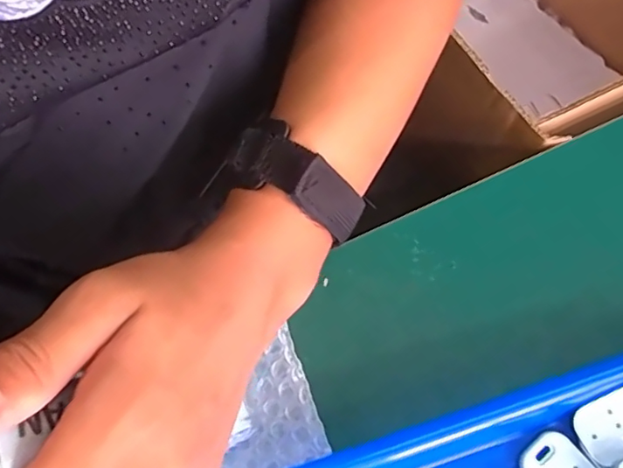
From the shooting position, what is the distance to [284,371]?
0.962 ft

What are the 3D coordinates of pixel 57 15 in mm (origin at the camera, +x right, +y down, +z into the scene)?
(-82, -70, 175)

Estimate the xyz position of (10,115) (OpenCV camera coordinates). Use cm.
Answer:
(-11.9, -4.7, 21.7)

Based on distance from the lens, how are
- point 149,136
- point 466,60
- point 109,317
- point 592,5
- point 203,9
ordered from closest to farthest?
point 109,317
point 203,9
point 149,136
point 466,60
point 592,5

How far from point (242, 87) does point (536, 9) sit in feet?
2.083

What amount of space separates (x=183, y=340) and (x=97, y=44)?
11.1 cm

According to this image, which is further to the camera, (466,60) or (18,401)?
(466,60)

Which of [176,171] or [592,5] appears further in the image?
[592,5]

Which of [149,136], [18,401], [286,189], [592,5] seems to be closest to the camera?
[18,401]

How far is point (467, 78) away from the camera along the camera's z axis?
0.396 meters

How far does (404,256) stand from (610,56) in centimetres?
56.1

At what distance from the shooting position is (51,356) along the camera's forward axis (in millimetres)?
165

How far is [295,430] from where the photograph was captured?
0.948 feet

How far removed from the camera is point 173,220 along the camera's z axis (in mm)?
292

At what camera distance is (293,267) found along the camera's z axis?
23.7 cm

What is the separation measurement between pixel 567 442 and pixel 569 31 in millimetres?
646

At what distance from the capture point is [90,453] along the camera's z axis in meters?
0.158

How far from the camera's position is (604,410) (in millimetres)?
277

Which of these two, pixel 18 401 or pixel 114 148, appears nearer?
pixel 18 401

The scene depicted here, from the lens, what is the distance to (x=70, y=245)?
0.301 metres

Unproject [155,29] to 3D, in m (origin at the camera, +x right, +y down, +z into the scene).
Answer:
(-0.058, -0.076, 0.202)

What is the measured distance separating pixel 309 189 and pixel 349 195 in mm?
25

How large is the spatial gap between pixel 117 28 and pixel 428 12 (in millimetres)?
147
